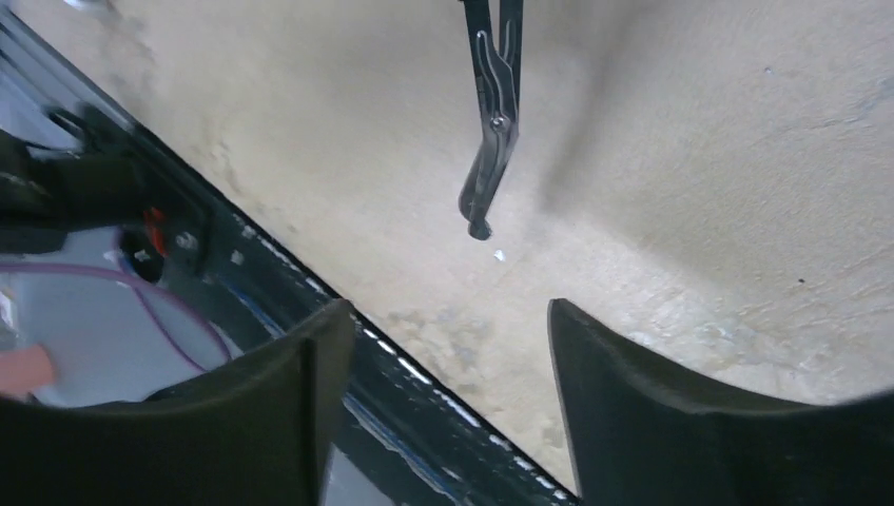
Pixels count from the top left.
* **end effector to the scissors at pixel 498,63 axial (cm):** 7
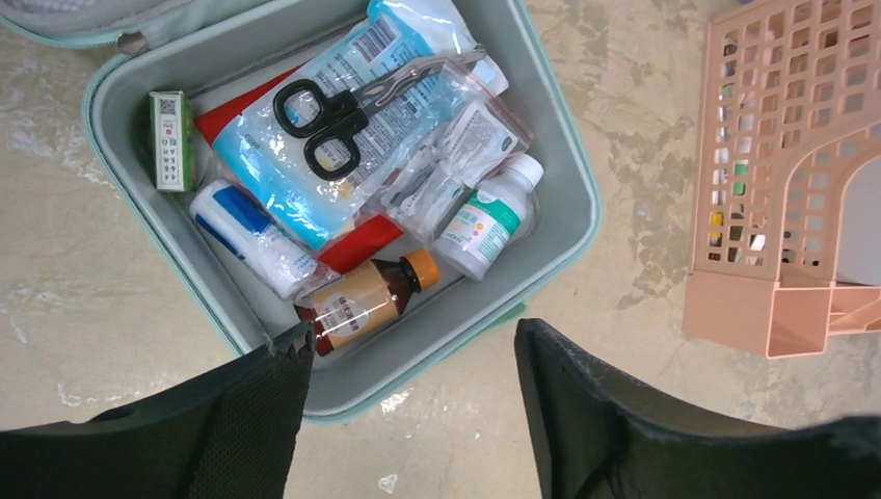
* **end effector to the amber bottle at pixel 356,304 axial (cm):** 9
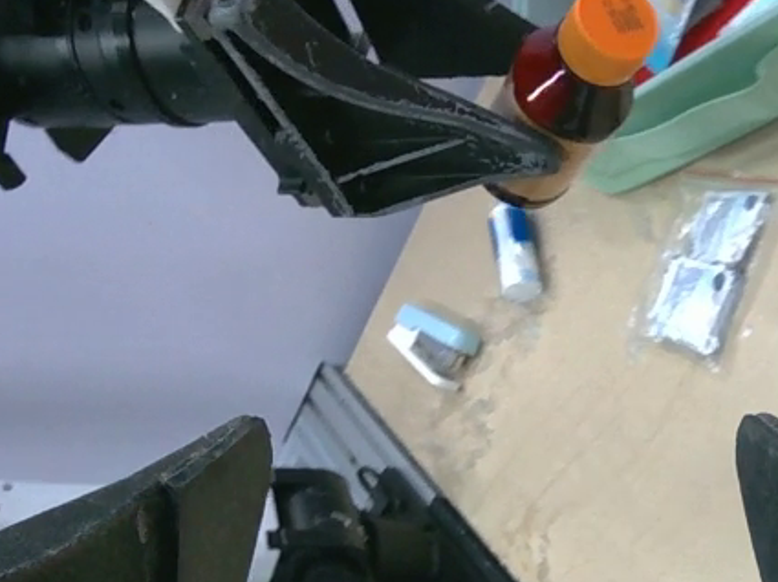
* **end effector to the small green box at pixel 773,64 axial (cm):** 32
